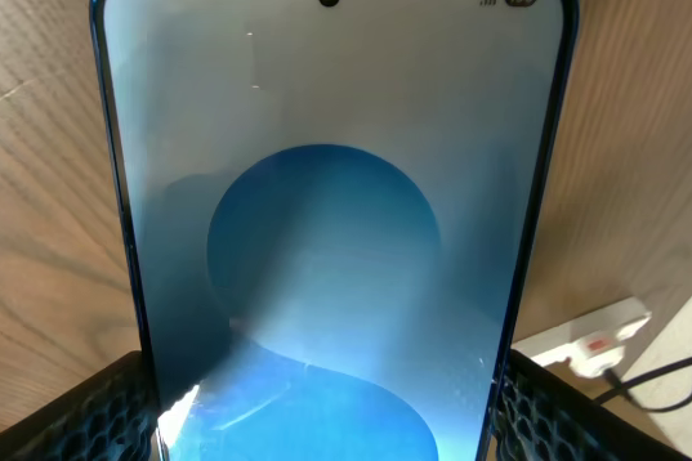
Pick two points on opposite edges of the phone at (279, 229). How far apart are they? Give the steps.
Actual size ≈ 7.7 cm
Edge pixels: (124, 229), (534, 229)
Size in the image = 534 - 124 = 410 px
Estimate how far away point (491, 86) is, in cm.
6.8
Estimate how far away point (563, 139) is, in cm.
25.7
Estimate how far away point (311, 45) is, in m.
0.07
